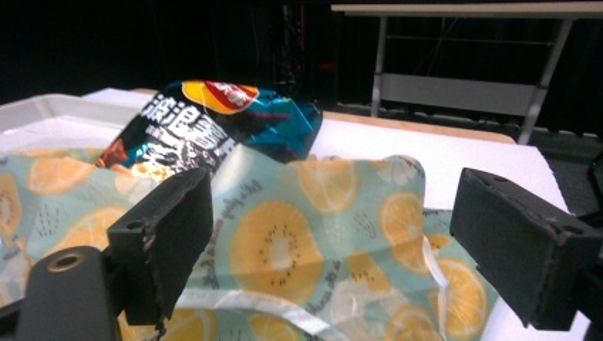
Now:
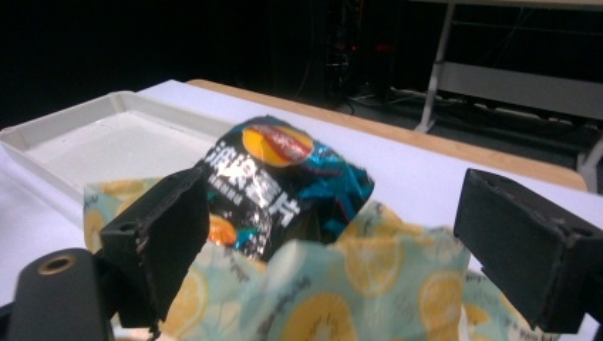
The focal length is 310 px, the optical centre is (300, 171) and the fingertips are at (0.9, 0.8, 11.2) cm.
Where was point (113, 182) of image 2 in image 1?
[30, 151]
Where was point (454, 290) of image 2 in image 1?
[413, 210]
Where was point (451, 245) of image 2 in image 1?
[405, 167]
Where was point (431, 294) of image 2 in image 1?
[391, 213]
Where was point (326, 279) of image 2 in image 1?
[278, 185]
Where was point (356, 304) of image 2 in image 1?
[314, 220]
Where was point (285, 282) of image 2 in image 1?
[231, 185]
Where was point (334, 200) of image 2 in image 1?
[285, 148]
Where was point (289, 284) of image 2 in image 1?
[236, 188]
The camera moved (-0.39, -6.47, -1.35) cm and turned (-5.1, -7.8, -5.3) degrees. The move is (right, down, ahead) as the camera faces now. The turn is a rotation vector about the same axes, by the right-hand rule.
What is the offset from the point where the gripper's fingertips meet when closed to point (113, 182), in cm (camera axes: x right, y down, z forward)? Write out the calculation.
Match in image 1: (30, 151)
Lens distortion: small
With the camera's turn undone = (30, 151) rotated by (5.1, 7.8, 5.3) degrees = (98, 105)
Shift in y = 105 − 182 = -77 px
Pixels from centre = 105 − 171 = -66 px
Depth = (focal length × move down − pixels from centre × move ahead) ÷ shift = (310 × (-6.47) − (-66) × (-1.35)) ÷ (-77) = (-2005.7 − 89.1) ÷ (-77) = -2094.8 ÷ (-77) = 27.2 cm
Right of the camera = (x − centre x) × depth ÷ focal length = (113 − 300) × 27.2 ÷ 310 = -16.4 cm
Down from the camera = (y − centre y) × depth ÷ focal length = (182 − 171) × 27.2 ÷ 310 = 1.0 cm
From the fingertips = (right, down, depth) − fingertips = (-16.4, 1.0, 27.2) − (0.9, 0.8, 11.2) = (-17.3, 0.2, 16.0) cm
Between the fingers? no
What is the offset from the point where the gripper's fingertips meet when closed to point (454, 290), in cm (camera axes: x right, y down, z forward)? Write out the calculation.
Match in image 1: (413, 210)
Lens distortion: small
With the camera's turn undone = (413, 210) rotated by (5.1, 7.8, 5.3) degrees = (459, 197)
Shift in y = 197 − 290 = -93 px
Pixels from centre = 197 − 171 = 26 px
Depth = (focal length × move down − pixels from centre × move ahead) ÷ shift = (310 × (-6.47) − 26 × (-1.35)) ÷ (-93) = (-2005.7 − (-35.1)) ÷ (-93) = -1970.6 ÷ (-93) = 21.2 cm
Right of the camera ≈ 10.7 cm
Down from the camera ≈ 8.3 cm
From the fingertips = (right, down, depth) − fingertips = (10.7, 8.3, 21.2) − (0.9, 0.8, 11.2) = (9.8, 7.5, 10.0) cm
Between the fingers? no
